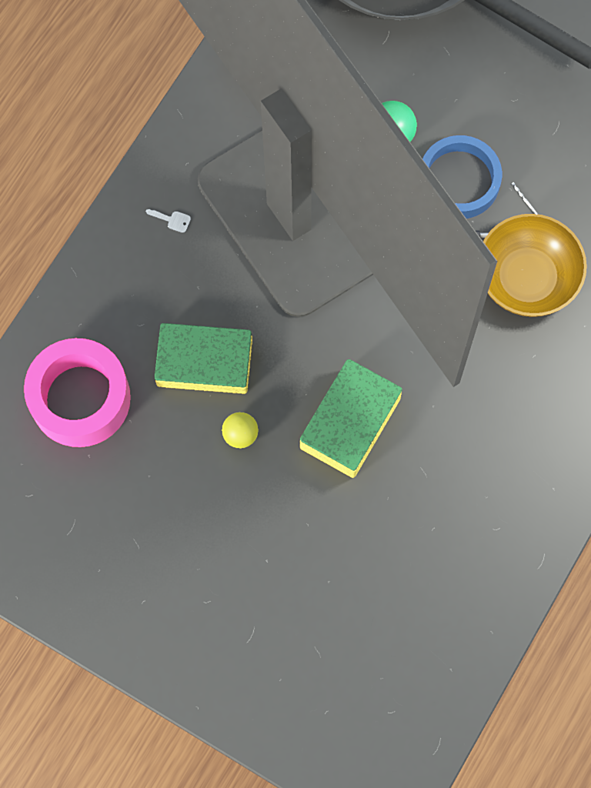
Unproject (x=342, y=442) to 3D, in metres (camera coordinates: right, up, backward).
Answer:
(0.051, -0.053, -1.837)

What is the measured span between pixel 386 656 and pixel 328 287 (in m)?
0.422

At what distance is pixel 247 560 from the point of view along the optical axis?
1841 mm

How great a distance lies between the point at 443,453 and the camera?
1872 mm

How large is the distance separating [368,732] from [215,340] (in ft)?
1.511

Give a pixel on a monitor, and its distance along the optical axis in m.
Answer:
[348,175], 1.653 m

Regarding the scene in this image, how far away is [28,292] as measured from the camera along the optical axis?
289.8 cm

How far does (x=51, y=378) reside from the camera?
1.889 meters

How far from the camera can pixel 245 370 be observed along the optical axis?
6.132 feet

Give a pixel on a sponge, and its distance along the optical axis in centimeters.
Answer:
(203, 358), 187.3 centimeters

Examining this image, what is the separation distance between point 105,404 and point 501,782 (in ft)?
3.787

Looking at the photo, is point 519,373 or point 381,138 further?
point 519,373

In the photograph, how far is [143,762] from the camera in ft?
8.789

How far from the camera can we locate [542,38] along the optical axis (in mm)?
1951

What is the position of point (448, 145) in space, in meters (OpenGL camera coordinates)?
(0.177, 0.289, -1.949)

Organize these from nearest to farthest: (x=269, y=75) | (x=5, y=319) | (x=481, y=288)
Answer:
(x=481, y=288), (x=269, y=75), (x=5, y=319)

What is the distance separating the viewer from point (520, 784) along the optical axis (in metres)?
2.665

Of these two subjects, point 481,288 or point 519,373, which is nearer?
point 481,288

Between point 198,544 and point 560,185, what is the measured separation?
593 millimetres
